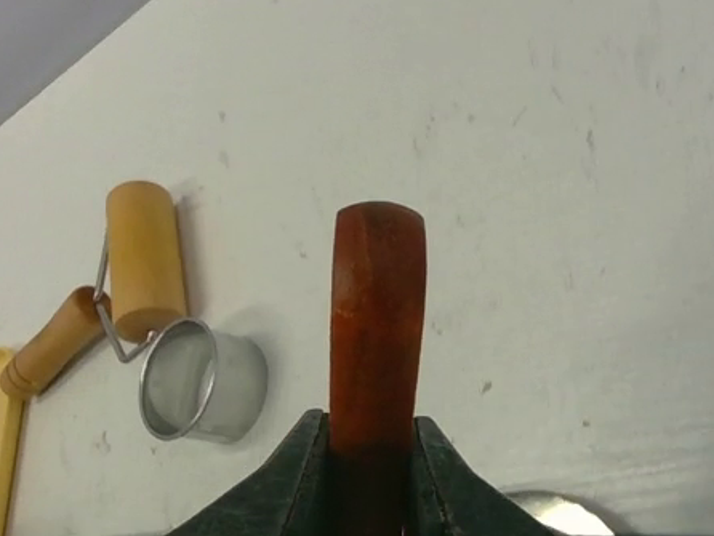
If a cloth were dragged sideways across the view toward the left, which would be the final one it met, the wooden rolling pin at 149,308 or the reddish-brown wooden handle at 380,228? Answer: the wooden rolling pin
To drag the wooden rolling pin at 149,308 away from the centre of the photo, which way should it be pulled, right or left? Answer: left
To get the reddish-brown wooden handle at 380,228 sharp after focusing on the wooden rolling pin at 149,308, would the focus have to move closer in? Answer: yes
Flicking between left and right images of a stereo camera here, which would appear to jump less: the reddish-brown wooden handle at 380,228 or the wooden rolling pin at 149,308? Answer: the wooden rolling pin
